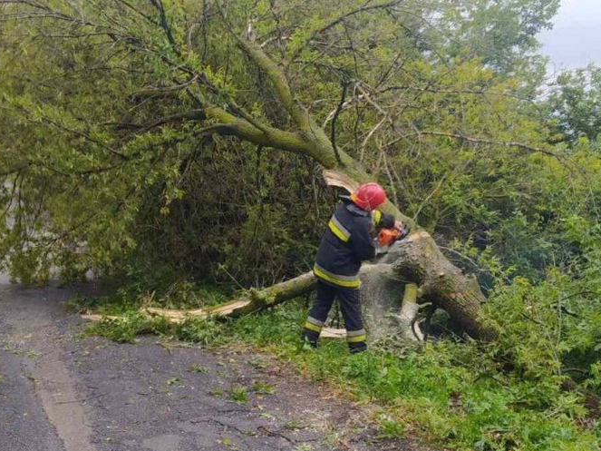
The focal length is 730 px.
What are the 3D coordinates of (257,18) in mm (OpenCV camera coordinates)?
(-508, -2449, 8662)

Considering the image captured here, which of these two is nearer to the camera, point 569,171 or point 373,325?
point 373,325

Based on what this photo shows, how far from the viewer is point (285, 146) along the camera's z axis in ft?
26.1

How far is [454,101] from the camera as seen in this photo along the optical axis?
9.09m

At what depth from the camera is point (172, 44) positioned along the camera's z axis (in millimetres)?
7757

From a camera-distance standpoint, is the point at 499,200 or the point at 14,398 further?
the point at 499,200

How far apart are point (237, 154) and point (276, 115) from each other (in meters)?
0.67

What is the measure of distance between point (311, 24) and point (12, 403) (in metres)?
5.35

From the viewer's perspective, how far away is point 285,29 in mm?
9086

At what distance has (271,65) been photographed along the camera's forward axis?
832 centimetres

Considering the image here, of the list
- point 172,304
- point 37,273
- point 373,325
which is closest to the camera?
point 373,325

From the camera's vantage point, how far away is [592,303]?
6.59 meters

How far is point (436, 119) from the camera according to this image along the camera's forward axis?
903cm

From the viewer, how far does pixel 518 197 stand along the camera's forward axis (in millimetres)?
9674

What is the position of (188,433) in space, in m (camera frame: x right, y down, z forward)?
(-0.73, 1.34, 4.69)

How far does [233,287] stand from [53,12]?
3.86 m

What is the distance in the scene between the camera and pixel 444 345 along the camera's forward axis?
6464 millimetres

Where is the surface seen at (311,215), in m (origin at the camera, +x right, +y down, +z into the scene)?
(0.13, -0.12, 8.89)

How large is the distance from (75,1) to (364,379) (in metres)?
5.64

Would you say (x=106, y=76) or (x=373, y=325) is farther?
(x=106, y=76)

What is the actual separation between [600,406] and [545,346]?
2.06 feet

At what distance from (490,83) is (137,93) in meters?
4.61

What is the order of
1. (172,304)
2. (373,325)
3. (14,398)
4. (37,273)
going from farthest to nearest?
(37,273)
(172,304)
(373,325)
(14,398)
